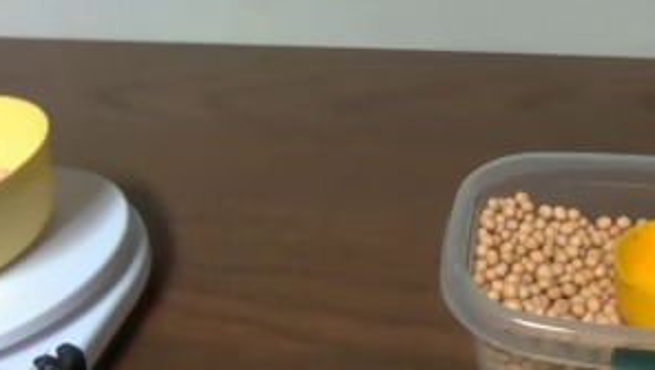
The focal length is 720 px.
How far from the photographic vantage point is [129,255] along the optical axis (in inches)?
14.42

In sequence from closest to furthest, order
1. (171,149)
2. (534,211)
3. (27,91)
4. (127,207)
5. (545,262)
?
(545,262) → (534,211) → (127,207) → (171,149) → (27,91)

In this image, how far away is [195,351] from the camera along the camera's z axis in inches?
13.59

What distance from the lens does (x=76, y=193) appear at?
39.3cm

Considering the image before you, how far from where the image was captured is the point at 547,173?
1.031ft

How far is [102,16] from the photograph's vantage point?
2.185 feet

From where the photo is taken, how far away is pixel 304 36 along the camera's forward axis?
2.064ft

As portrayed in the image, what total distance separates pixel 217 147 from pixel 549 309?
0.289 m

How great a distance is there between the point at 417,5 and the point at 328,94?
0.111 meters

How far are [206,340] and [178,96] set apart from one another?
27.1cm

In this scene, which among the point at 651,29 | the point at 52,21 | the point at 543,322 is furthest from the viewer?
the point at 52,21

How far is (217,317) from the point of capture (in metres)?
0.362

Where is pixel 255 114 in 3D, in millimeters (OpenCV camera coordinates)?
(-50, -52, 539)

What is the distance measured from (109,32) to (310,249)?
1.218ft

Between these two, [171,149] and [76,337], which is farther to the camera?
[171,149]

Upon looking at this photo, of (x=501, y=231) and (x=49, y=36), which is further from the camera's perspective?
(x=49, y=36)

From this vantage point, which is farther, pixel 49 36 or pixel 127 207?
pixel 49 36

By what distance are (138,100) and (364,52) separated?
186 mm

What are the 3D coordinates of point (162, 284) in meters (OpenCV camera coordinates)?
(-0.082, 0.051, 0.388)

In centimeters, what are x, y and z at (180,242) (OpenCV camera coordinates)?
(-7.9, 3.1, 41.6)

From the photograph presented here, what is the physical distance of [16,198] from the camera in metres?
0.333

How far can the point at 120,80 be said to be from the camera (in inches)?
23.92

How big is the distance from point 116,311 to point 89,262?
25mm
